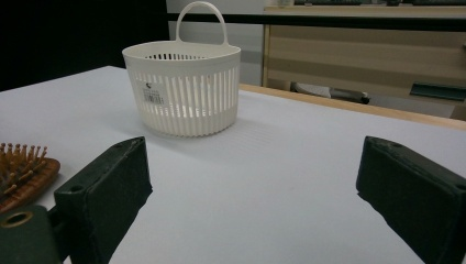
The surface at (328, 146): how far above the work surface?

approx. 0.0 cm

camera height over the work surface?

approx. 15.5 cm

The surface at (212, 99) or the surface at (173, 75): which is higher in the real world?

the surface at (173, 75)

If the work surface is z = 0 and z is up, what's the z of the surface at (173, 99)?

approx. 5.6 cm

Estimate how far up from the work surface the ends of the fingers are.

approx. 9.5 cm

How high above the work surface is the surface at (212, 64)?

approx. 9.3 cm

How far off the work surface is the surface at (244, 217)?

approx. 0.0 cm

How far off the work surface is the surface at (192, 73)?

approx. 8.5 cm

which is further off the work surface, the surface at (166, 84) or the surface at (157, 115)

the surface at (166, 84)

